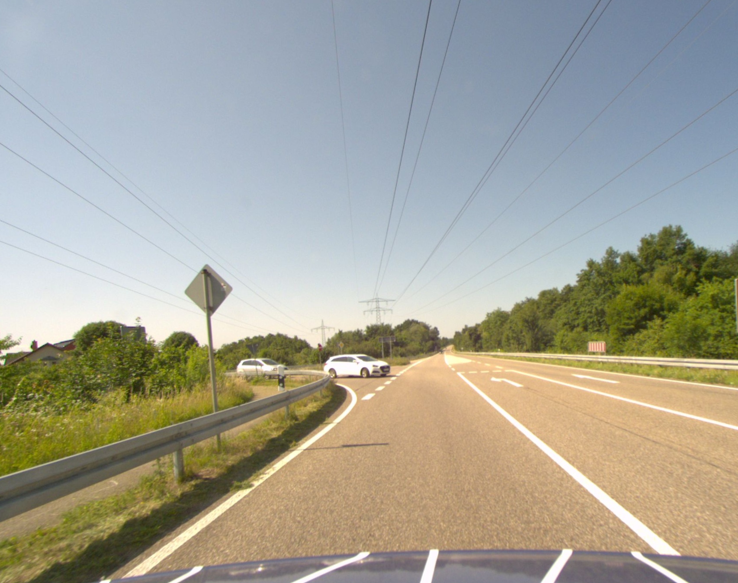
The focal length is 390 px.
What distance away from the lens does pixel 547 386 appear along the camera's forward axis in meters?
14.0

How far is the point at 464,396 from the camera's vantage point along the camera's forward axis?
1256 centimetres

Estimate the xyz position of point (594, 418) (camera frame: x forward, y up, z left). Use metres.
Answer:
(7.59, -2.73, -4.93)

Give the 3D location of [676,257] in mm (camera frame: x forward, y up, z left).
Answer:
(45920, 4608, -39623)

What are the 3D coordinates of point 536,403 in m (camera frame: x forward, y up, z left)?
(10.12, -3.12, -4.74)

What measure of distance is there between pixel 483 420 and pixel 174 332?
221ft

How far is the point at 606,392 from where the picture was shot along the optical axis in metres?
11.4

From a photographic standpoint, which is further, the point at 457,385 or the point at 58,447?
the point at 457,385

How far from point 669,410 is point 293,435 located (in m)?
8.41

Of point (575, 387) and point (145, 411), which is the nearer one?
point (145, 411)

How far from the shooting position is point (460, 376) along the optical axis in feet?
69.5

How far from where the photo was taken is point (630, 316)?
30185mm

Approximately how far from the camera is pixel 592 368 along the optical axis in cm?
2078

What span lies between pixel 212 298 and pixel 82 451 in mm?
4143

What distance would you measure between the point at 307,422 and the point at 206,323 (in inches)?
147

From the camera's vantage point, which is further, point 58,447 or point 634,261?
point 634,261

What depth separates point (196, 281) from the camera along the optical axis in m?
6.69

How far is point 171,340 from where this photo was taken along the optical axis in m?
66.1

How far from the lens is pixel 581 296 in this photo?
203ft

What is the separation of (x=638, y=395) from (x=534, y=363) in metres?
21.1

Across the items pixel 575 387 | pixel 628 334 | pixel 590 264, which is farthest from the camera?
pixel 590 264

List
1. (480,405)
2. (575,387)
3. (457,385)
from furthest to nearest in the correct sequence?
(457,385) > (575,387) > (480,405)

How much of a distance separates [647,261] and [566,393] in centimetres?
5319
